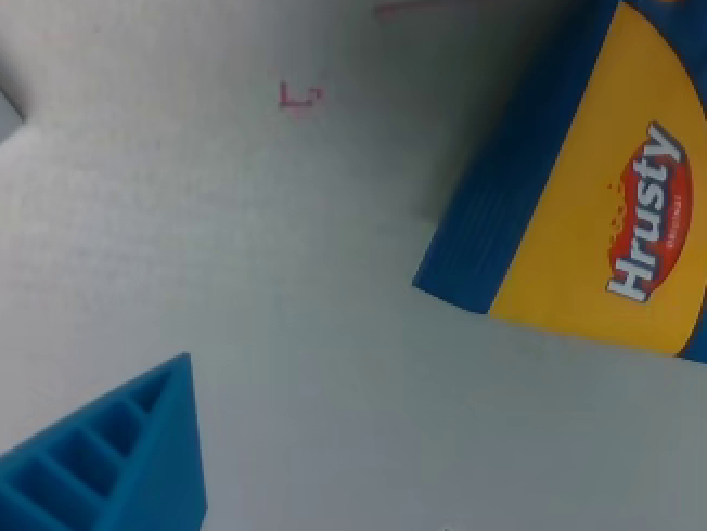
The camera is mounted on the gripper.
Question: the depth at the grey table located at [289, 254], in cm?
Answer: 38.3 centimetres.

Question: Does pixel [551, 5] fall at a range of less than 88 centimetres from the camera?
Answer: Yes.

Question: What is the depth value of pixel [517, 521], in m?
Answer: 0.418 metres.

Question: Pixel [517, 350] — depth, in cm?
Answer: 39.3 centimetres.

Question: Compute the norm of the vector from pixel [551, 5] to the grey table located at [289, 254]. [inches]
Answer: 4.0 inches.

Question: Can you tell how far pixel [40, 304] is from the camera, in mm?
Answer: 392 millimetres.

